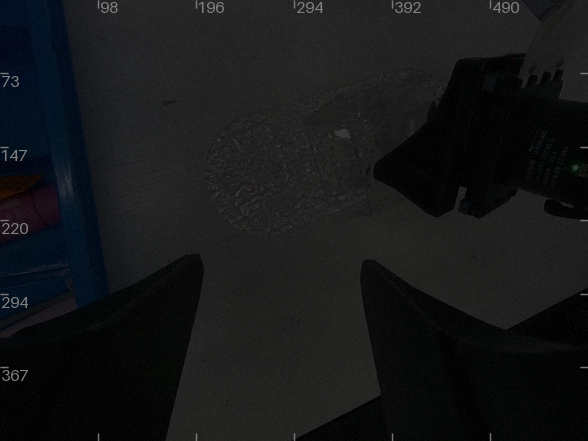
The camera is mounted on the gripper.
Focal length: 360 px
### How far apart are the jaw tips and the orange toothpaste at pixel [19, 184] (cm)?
21.7

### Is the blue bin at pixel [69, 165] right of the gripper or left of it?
left

